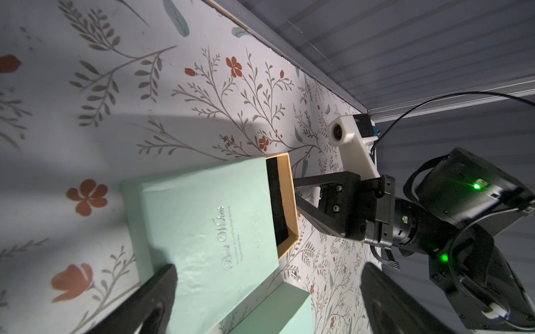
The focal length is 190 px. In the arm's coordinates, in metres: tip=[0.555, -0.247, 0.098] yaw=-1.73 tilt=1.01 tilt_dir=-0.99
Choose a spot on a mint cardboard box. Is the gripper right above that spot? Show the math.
Mint cardboard box: at (283, 314)
Where the gripper would land: (220, 256)
Error right in the picture ≈ 0.080 m
Error up in the picture ≈ -0.069 m
Picture right, in the arm's axes = (cos(yaw), sin(yaw)) = (cos(-1.73), sin(-1.73)) = (-0.159, -0.987)
Picture up, in the arm's axes = (-sin(yaw), cos(yaw)) = (0.987, -0.159)
Move = error right * picture right + error up * picture up = 0.080 * (-0.159, -0.987) + (-0.069) * (0.987, -0.159) = (-0.081, -0.068) m
Goal = tip + move = (0.555, -0.247) + (-0.081, -0.068) = (0.474, -0.315) m
Length of the move = sqrt((-0.081)^2 + (-0.068)^2) = 0.106 m
Lined up (within 0.02 m)? 0.106 >= 0.02, so no
